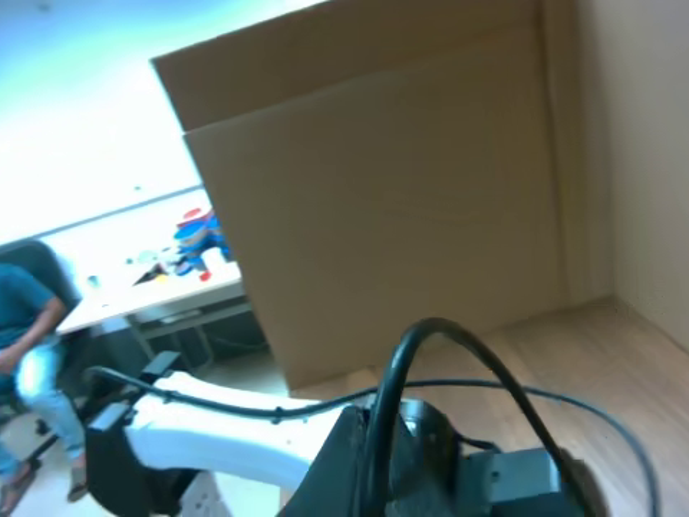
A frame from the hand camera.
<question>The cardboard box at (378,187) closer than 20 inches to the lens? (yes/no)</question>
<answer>No.</answer>
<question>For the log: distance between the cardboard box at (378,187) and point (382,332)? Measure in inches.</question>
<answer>13.3</answer>
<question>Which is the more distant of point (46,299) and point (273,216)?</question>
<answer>point (46,299)</answer>
